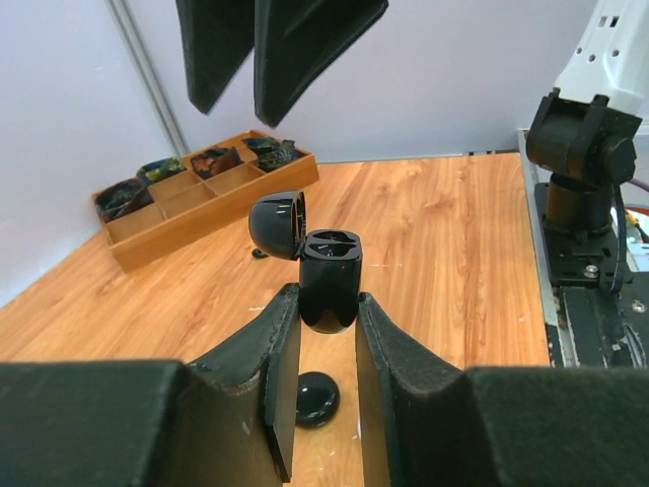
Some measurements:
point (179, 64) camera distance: 81.8 centimeters
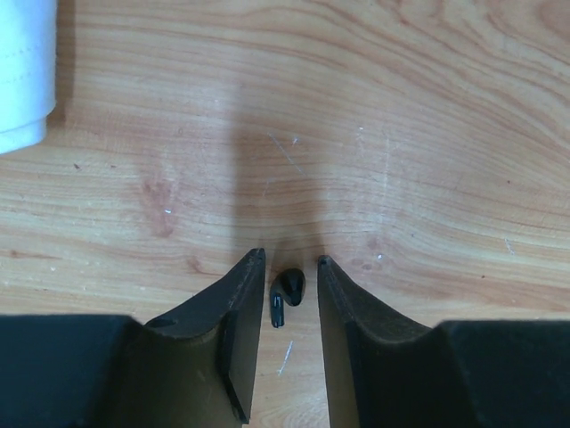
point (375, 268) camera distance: 15.5 centimeters
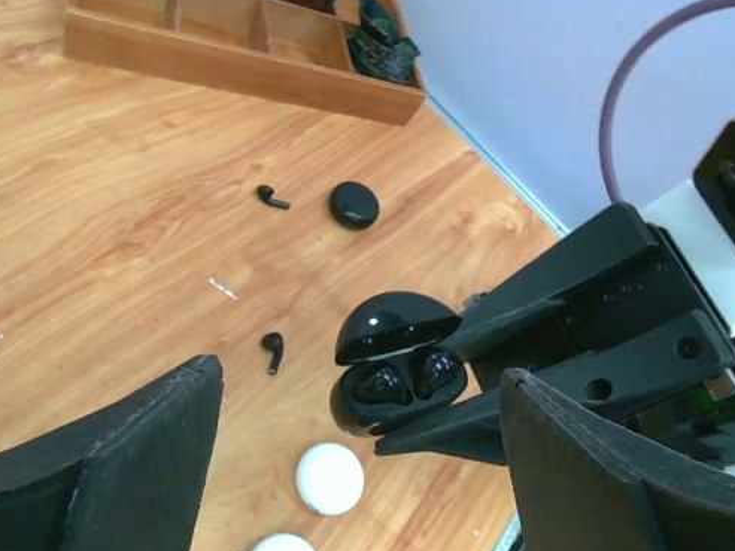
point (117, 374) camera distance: 38.5 centimeters
